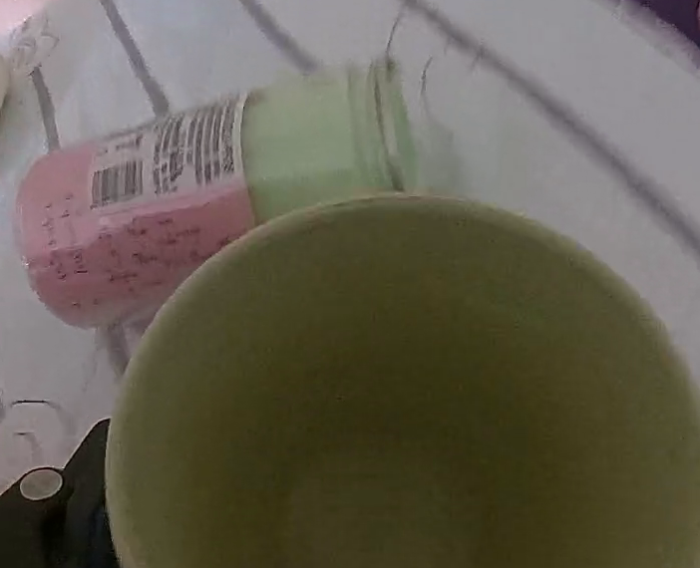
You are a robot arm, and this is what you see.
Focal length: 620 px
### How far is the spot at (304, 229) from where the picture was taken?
Approximately 3.7 inches.

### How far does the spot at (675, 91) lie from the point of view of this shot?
Approximately 8.4 inches.

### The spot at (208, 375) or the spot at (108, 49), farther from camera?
The spot at (108, 49).

